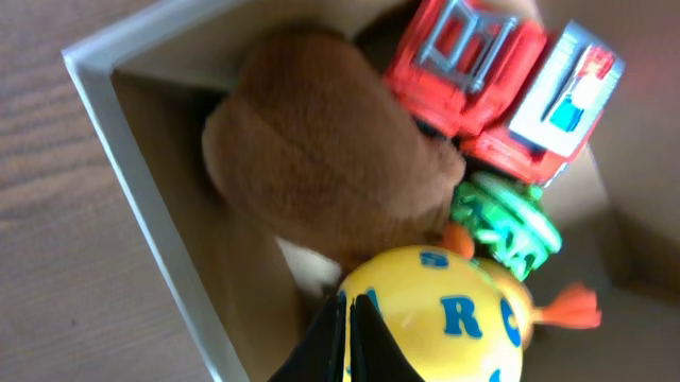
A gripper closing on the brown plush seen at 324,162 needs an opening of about 6.2 centimetres.
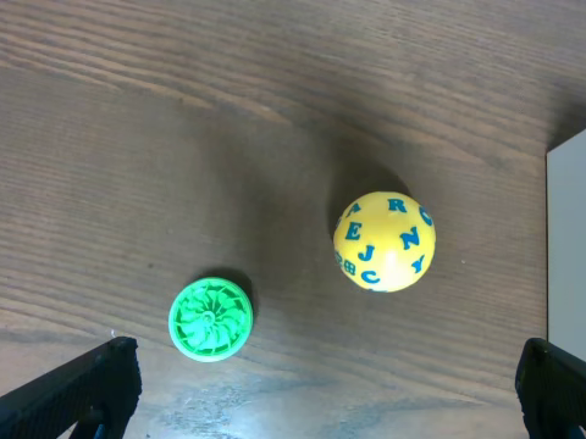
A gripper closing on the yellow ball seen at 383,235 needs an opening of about 6.2 centimetres.
